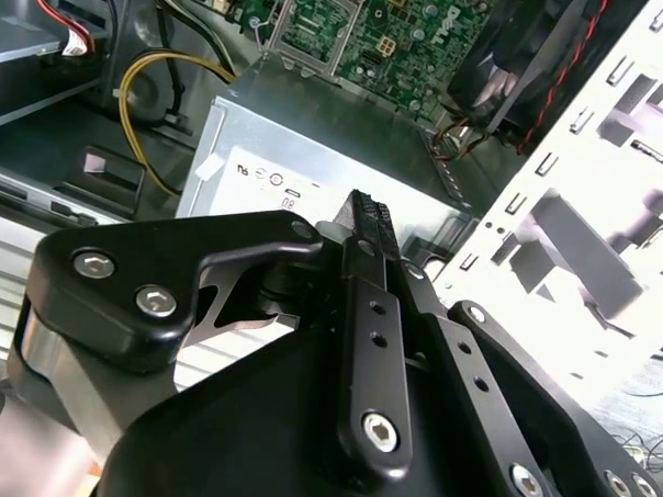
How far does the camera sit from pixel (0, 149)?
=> ~244 millimetres
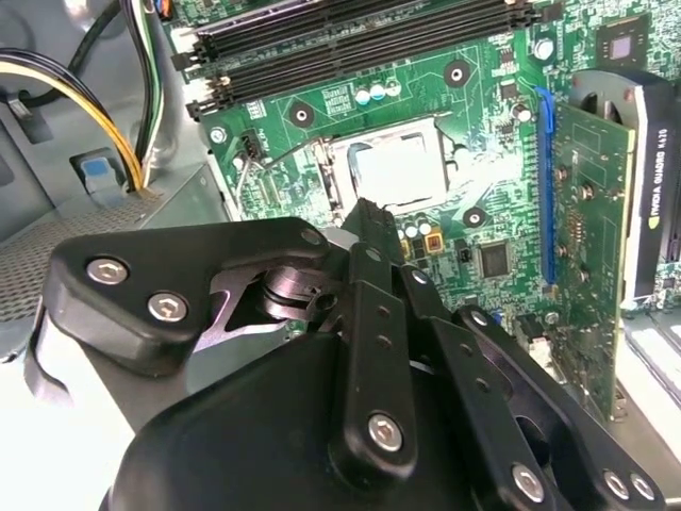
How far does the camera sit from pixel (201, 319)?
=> ~74 millimetres
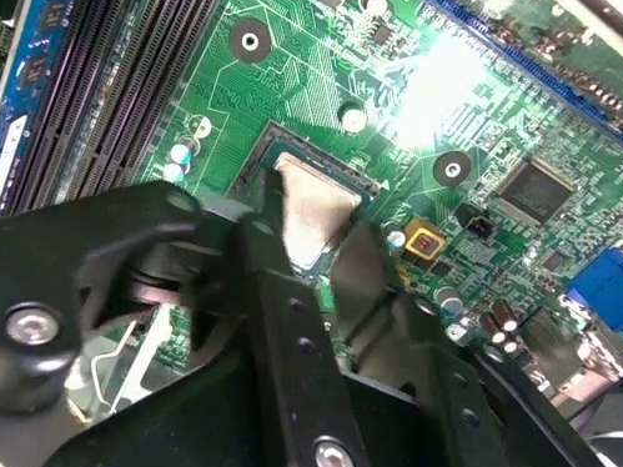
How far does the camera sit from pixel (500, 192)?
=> ~170 millimetres
